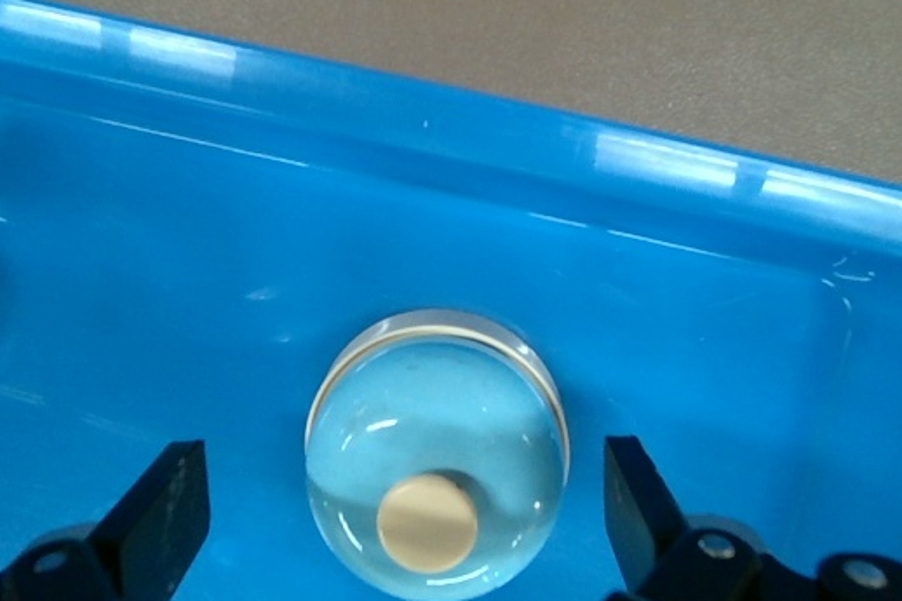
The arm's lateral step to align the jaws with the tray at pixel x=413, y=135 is 0.003 metres right.
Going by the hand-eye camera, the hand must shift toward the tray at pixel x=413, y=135 up.
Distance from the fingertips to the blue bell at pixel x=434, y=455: 0.029 metres.
